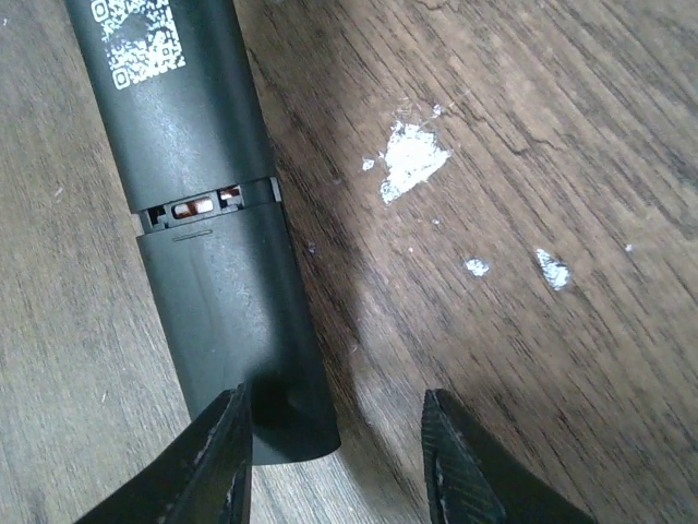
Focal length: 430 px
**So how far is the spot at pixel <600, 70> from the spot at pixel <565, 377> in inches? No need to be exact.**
It comes to 3 inches.

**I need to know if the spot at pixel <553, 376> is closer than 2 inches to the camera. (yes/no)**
no

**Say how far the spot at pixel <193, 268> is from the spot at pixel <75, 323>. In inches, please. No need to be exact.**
roughly 3 inches

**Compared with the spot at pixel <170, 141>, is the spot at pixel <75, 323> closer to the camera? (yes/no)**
no

